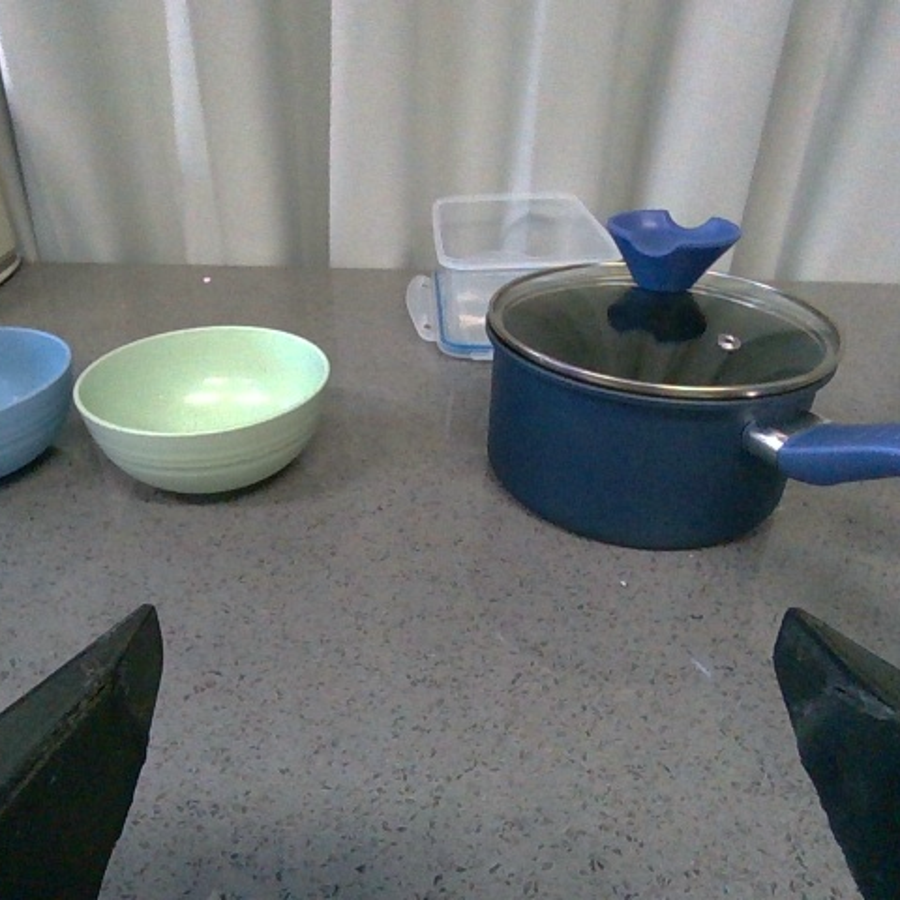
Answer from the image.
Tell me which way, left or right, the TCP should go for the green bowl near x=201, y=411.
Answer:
Left, judging by the image.
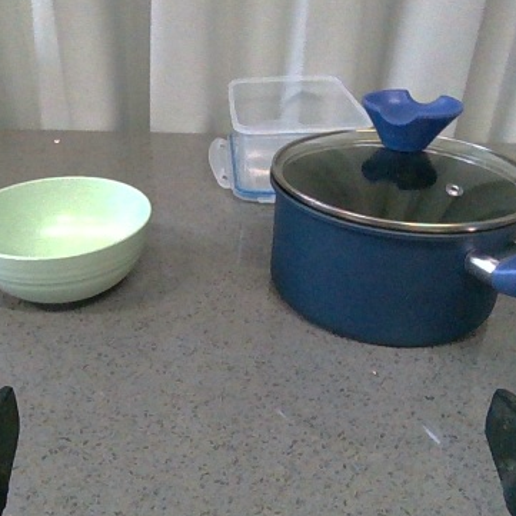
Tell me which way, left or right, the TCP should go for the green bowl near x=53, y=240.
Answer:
Left, judging by the image.
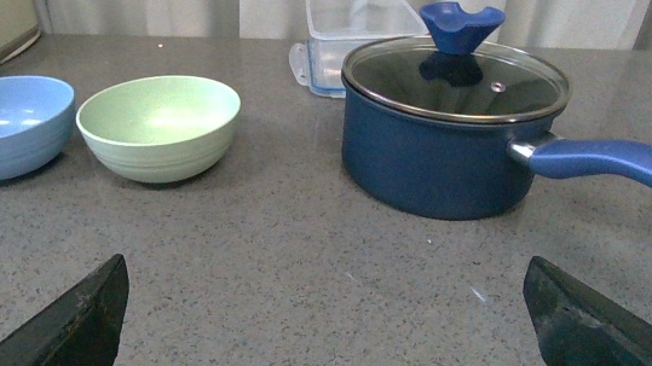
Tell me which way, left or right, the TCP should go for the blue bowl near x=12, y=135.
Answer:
Left, judging by the image.
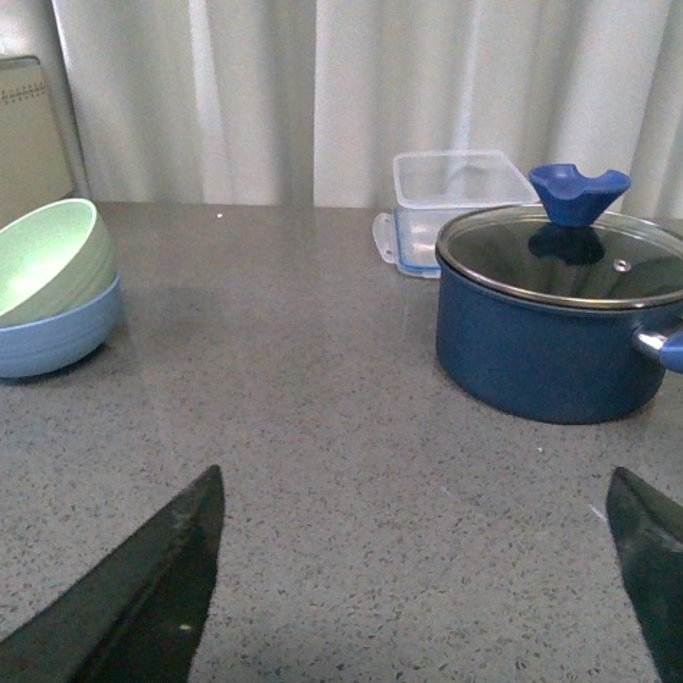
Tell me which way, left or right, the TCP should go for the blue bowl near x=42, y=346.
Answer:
Left, judging by the image.
